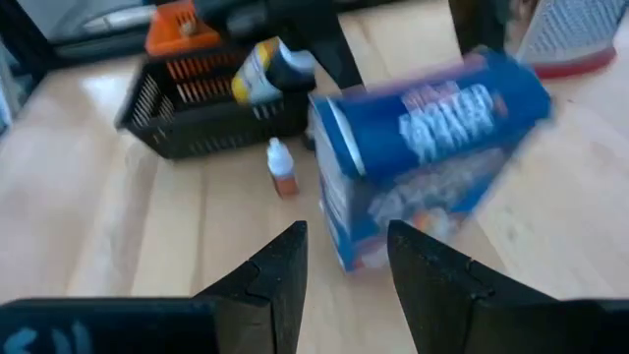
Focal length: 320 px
1. The carton @ (x=423, y=147) or pixel (x=254, y=139), which one's closer?
The carton @ (x=423, y=147)
2. How far is pixel (x=333, y=269) from where the picture was taken? A rough figure will do.
21 cm
3. Pixel (x=157, y=22) — depth? A rough figure will do.
36 cm
4. Taking 65 cm as the threshold, is pixel (x=557, y=81) beyond it from the camera? (Y/N)
N
5. How far into the scene is pixel (x=152, y=92), counting from the camera? A rough figure will do.
30 cm
